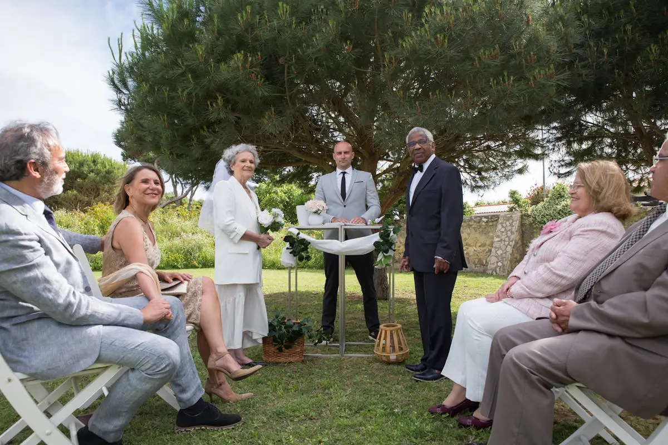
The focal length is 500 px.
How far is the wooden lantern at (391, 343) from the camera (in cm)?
402.3
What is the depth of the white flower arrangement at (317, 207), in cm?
432.0
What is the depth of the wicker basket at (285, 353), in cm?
415.2
